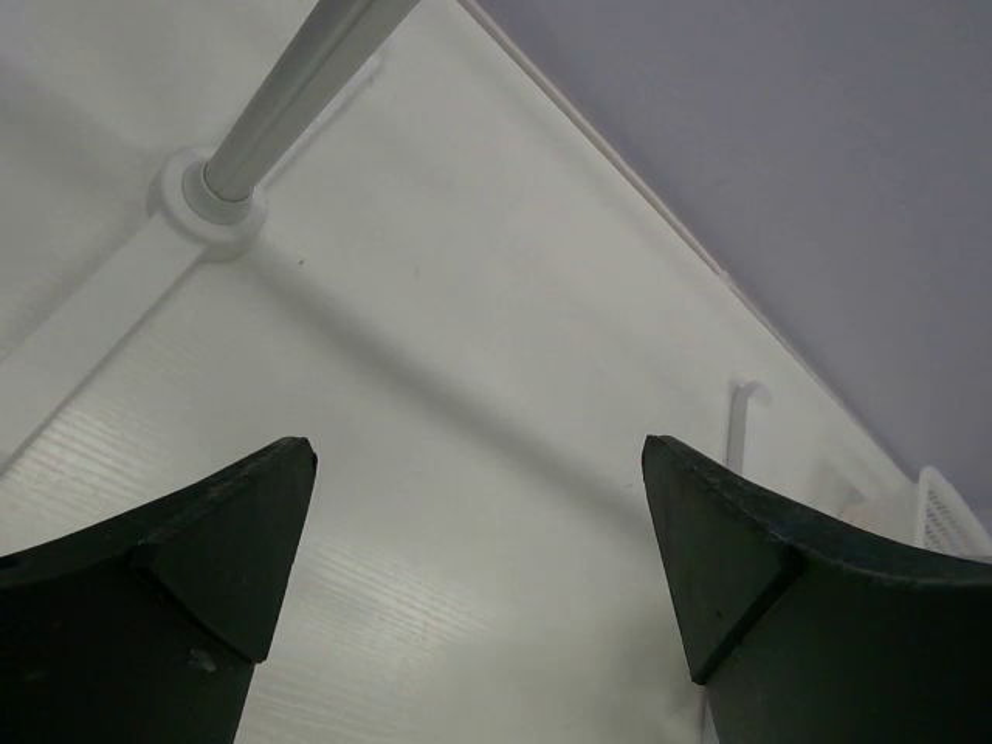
The post @ (343,31), left of the hand or right of it?
left
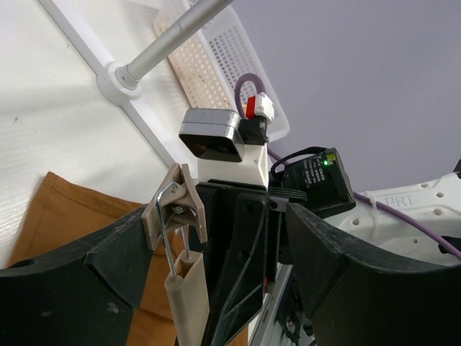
The white basket @ (210,61), left of the hand or right of it?
left
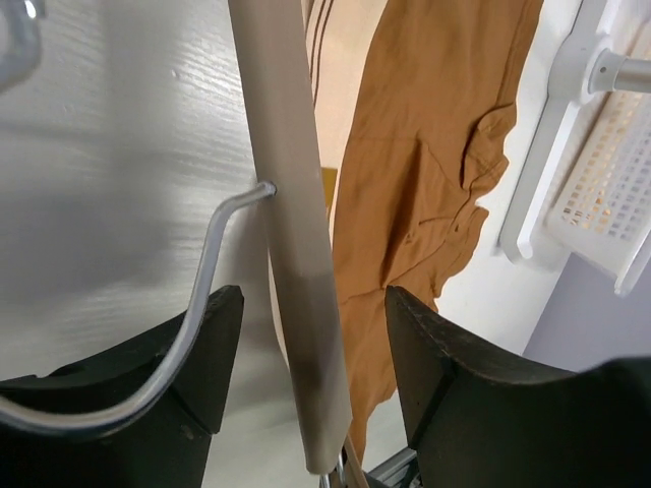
The white basket @ (600,216), left of the hand or right of it?
right
